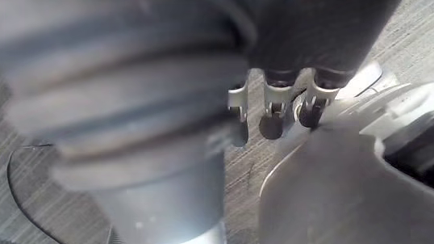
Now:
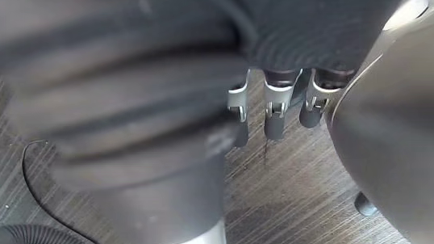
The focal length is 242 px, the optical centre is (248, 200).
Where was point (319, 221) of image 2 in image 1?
out of view
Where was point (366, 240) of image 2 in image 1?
out of view
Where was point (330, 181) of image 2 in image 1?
hidden
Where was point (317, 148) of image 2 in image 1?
hidden
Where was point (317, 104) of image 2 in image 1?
on the gripper
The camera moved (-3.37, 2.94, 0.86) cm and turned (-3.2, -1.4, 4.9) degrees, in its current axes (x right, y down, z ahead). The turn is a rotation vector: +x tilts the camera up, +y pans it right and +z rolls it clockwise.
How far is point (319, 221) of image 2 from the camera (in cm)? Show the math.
Match in image 1: out of view, so can't triangulate
Depth by eye ≈ 69.7 cm
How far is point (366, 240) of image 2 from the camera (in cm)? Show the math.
Match in image 1: out of view, so can't triangulate
Depth by eye ≈ 70.1 cm
